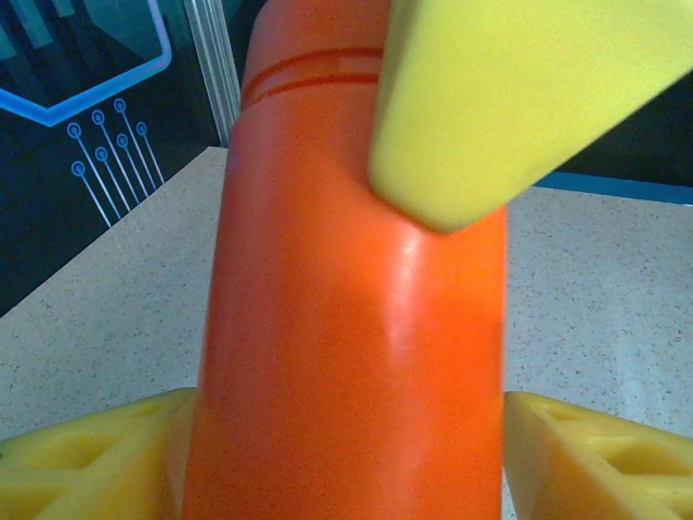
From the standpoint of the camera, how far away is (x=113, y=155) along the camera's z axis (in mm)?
531

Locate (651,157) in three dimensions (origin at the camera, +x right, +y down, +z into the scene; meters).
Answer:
(0.398, -0.133, 0.544)

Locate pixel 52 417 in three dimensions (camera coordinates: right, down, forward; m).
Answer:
(-0.243, 0.131, 0.345)

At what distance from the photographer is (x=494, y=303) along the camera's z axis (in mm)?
63

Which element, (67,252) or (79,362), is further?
(67,252)

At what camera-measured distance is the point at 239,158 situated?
6.5 centimetres

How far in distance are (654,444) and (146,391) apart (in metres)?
0.377

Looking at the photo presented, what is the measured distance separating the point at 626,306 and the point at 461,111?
440 mm

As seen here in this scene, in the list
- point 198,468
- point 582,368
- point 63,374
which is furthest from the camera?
point 63,374

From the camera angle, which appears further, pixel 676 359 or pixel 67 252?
pixel 67 252

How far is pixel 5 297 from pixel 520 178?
54.3 centimetres

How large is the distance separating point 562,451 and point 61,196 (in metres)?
0.555

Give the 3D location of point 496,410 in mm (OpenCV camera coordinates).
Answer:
(22, 23, 63)

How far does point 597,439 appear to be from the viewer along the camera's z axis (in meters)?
0.064

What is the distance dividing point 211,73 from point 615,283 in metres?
0.618

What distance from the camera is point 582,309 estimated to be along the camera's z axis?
1.303 ft

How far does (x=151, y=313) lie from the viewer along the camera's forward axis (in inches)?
16.80

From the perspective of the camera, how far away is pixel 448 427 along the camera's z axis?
0.055 metres

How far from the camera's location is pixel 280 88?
6.1 centimetres

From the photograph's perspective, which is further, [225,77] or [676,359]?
[225,77]

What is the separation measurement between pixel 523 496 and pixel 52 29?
1.867ft

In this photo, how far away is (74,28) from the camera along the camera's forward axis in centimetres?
45.6

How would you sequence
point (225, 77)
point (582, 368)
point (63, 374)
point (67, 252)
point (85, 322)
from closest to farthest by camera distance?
point (582, 368)
point (63, 374)
point (85, 322)
point (67, 252)
point (225, 77)
